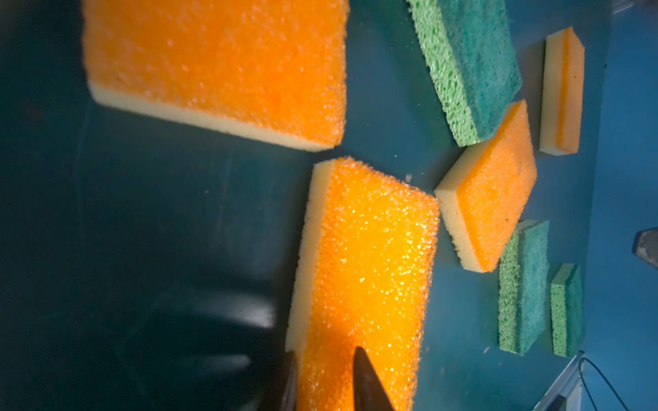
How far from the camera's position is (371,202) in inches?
3.65

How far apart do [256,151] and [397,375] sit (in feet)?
0.355

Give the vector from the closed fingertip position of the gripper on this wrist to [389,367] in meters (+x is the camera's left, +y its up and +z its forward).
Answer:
(-0.030, -0.006, 0.007)

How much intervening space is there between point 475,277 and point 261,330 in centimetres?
18.6

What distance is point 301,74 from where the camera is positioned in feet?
0.243

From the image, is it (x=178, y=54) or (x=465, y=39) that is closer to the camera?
(x=178, y=54)

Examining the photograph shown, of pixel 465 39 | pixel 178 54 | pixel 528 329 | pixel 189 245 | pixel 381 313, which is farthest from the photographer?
pixel 528 329

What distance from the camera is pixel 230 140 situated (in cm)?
8.2

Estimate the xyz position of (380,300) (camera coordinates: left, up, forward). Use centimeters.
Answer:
(-2.4, -2.9, 9.8)

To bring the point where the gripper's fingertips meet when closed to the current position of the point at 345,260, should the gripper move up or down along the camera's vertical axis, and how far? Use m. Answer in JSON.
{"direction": "up", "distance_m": 0.039}

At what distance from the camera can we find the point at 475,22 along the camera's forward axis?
12.8 cm

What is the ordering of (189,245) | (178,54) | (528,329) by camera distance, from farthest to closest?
(528,329) → (189,245) → (178,54)

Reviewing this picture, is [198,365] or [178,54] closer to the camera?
[178,54]

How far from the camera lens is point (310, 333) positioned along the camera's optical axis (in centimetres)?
8.2

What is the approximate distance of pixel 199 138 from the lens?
7.6 centimetres

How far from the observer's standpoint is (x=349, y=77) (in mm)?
109

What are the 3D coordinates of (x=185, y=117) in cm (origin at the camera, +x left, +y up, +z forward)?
(3.9, 3.0, 6.6)

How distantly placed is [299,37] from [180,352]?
0.103 metres

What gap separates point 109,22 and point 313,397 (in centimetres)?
11.1

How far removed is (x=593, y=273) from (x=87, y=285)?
31.55 inches

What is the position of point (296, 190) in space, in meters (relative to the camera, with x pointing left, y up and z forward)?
(0.012, 0.015, 0.097)

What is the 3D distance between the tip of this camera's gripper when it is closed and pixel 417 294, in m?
0.053

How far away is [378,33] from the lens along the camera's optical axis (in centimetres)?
11.7

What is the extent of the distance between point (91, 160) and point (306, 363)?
0.086 m

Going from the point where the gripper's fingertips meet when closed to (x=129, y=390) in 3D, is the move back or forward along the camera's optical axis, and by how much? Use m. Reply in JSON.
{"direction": "back", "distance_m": 0.024}

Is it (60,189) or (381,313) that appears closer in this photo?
(60,189)

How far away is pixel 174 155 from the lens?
0.073 metres
